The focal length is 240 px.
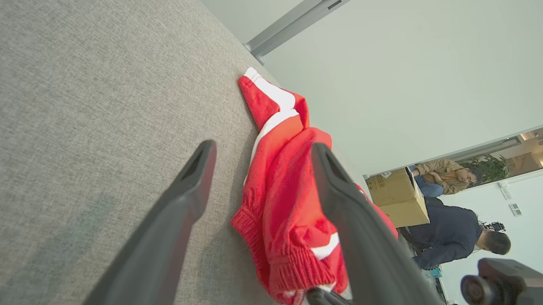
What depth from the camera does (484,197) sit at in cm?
290.1

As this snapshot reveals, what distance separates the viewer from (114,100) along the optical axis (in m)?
0.14

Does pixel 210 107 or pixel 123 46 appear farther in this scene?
pixel 210 107

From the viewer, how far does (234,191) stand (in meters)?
0.21

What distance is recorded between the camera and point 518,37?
63.7 cm

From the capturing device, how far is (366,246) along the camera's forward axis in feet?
0.23

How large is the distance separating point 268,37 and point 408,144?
73.4cm

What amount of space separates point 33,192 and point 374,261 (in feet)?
0.46

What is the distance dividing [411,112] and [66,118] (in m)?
0.97

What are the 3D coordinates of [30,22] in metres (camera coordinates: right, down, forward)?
(-0.132, -0.071, 0.113)

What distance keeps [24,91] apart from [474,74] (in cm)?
100.0

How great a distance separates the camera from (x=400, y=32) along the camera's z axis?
24.93 inches

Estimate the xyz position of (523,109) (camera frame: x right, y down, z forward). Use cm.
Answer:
(88.9, -15.1, 84.8)

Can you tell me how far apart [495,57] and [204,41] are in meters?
0.86

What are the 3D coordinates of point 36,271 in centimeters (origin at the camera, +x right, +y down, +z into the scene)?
(-10.0, 5.1, 9.4)

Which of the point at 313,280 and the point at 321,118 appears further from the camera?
the point at 321,118

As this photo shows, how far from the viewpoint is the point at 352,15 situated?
0.60 m

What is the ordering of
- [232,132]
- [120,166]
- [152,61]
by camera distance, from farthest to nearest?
[232,132]
[152,61]
[120,166]

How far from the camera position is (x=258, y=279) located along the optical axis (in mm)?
187

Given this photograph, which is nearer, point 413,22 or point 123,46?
point 123,46

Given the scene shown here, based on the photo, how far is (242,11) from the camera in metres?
0.57

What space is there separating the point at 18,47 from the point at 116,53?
54mm

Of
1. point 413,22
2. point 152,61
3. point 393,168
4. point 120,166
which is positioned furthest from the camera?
point 393,168
